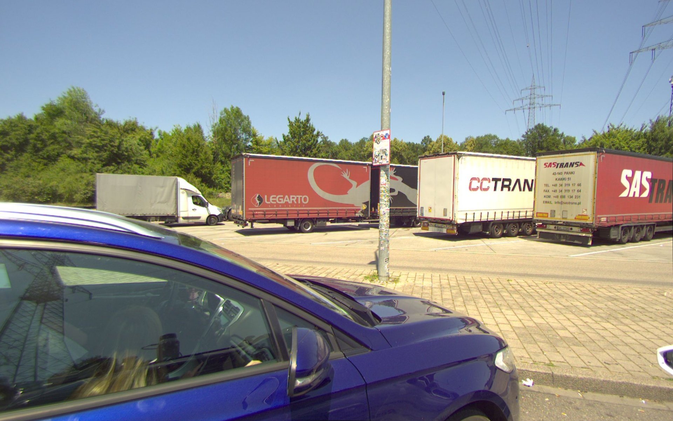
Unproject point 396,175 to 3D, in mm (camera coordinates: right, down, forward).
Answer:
(3698, -2297, 22211)

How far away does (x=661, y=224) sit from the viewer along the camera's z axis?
18.2 metres

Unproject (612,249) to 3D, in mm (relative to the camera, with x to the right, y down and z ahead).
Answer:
(10587, 1358, 13371)

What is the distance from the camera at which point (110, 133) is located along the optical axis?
36485 mm

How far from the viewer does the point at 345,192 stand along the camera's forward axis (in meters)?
20.4

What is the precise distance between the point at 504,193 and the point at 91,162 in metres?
38.3

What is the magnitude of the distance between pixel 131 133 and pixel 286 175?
34652mm

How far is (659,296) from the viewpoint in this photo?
559 centimetres

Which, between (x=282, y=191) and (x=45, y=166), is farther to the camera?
(x=45, y=166)

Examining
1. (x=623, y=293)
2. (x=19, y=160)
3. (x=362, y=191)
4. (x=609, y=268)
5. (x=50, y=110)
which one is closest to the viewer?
(x=623, y=293)

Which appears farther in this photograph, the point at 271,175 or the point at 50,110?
the point at 50,110

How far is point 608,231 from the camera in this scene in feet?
50.5

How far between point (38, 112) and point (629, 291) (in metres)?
68.1

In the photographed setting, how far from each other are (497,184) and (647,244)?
6.42m

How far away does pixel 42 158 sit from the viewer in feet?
126

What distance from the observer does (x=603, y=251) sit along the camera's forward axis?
42.5 feet

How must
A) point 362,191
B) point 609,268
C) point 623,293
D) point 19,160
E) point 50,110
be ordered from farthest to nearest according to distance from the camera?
point 50,110 → point 19,160 → point 362,191 → point 609,268 → point 623,293

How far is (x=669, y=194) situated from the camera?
60.2 feet

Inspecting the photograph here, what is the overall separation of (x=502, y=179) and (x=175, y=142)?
1294 inches

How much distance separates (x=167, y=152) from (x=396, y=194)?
3098 centimetres

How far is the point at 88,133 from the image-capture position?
36723mm

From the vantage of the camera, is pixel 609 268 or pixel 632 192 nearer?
pixel 609 268

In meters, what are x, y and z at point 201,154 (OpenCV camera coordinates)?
(-14.72, -5.94, 36.77)
